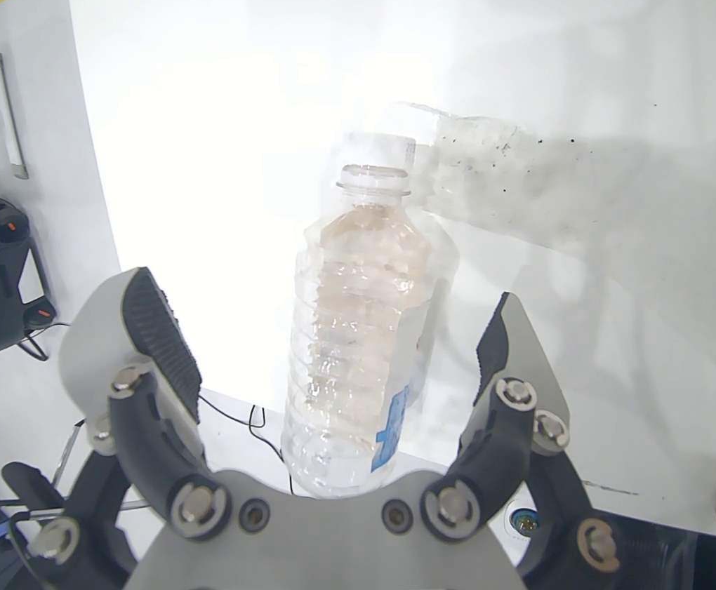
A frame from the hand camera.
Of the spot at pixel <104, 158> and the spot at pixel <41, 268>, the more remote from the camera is the spot at pixel <41, 268>.
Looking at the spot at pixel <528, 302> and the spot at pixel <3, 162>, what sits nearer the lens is the spot at pixel <528, 302>.
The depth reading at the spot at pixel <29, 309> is 1.349 metres.
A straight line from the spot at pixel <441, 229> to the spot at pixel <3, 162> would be 1.946 metres long.
